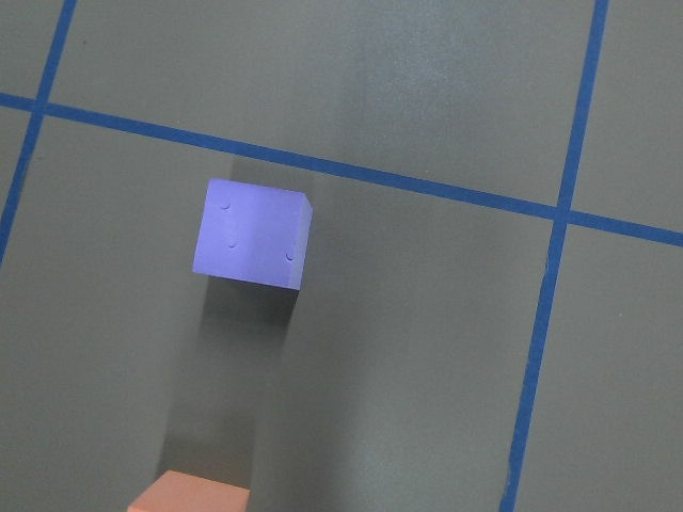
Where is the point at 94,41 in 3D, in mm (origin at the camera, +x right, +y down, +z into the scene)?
(-192, -166, 382)

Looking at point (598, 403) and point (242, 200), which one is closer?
point (242, 200)

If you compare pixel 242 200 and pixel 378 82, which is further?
pixel 378 82

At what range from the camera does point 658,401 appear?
350 mm

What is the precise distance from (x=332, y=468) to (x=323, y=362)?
75 mm

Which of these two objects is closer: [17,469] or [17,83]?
[17,469]

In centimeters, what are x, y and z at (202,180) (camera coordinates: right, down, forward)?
(-10.5, -5.5, 37.0)

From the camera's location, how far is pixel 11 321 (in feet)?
1.191

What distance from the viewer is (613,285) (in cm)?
35.8

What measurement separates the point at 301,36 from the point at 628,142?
0.851 feet

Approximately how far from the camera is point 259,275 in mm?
303

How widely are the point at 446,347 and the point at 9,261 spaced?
1.085 ft

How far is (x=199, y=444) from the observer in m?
0.353

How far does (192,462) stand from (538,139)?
0.347 m

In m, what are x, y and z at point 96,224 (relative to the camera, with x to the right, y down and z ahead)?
(-0.184, -0.022, 0.369)

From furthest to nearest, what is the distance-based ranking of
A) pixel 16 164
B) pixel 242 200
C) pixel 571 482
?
pixel 16 164 > pixel 571 482 > pixel 242 200

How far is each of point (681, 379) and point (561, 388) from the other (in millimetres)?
86

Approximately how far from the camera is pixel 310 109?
1.227ft

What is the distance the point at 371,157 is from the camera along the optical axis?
37.0 cm

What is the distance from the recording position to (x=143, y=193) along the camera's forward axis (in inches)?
14.58

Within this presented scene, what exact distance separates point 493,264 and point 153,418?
0.271 metres

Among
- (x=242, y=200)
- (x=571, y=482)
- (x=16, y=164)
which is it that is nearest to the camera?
(x=242, y=200)

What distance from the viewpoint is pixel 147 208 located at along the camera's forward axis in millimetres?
369
